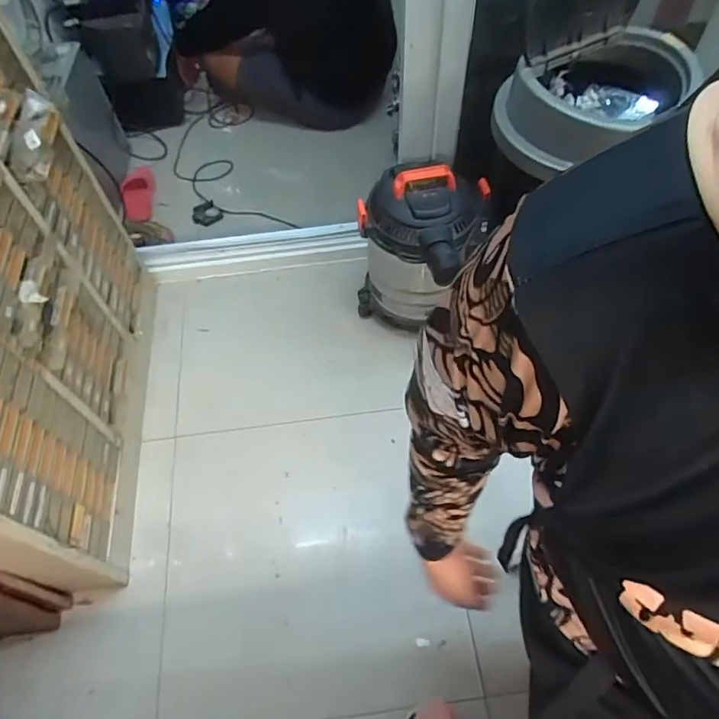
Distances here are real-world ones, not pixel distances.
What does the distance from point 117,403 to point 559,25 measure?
45.34 inches

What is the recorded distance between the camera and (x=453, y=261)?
1.054 metres

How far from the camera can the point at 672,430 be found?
0.722 ft

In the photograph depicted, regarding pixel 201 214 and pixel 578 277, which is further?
pixel 201 214

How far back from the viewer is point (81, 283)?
41.81 inches

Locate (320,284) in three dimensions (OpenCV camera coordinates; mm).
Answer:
(-111, -213, 1502)

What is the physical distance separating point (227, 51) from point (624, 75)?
1367mm

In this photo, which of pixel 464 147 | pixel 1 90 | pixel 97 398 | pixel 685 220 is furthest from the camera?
pixel 464 147

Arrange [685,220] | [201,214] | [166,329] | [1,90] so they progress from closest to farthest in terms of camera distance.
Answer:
1. [685,220]
2. [1,90]
3. [166,329]
4. [201,214]

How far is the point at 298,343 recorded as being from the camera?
138.6cm

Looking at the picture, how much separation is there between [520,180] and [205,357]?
870 mm

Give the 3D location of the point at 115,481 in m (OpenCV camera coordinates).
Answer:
(-0.511, 0.255, 1.112)

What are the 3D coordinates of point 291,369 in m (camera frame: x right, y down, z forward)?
(-0.173, 0.026, 1.340)

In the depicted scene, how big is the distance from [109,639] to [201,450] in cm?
40.9

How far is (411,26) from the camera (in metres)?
1.101

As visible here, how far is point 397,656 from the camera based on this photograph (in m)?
1.019

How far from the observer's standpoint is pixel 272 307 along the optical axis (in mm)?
1465

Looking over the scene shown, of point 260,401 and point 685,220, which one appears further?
point 260,401

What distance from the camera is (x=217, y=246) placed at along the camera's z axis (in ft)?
4.969

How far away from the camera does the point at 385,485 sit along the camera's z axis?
1.194 meters

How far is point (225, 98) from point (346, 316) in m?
1.192

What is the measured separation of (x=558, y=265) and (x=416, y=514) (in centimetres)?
46.1

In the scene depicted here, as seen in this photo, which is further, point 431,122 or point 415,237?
point 431,122
